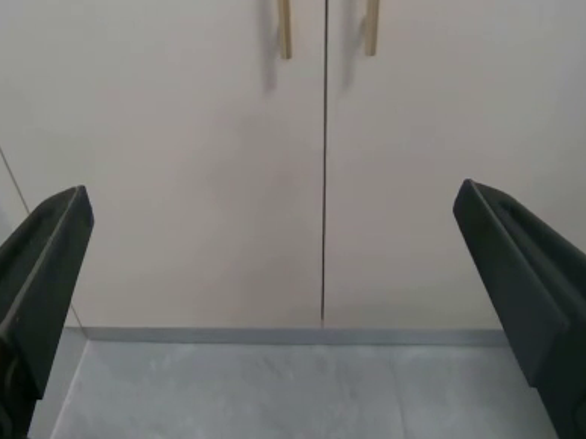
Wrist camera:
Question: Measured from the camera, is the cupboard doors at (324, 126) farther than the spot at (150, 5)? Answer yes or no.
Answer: Yes.

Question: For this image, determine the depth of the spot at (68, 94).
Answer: Approx. 53.9 centimeters.

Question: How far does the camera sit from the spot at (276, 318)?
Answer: Approx. 81.3 centimeters.

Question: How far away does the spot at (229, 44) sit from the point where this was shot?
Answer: Approx. 51.3 centimeters.

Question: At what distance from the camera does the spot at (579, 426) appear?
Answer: Approx. 8.6 centimeters.

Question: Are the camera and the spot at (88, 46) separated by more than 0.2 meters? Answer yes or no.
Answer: Yes.

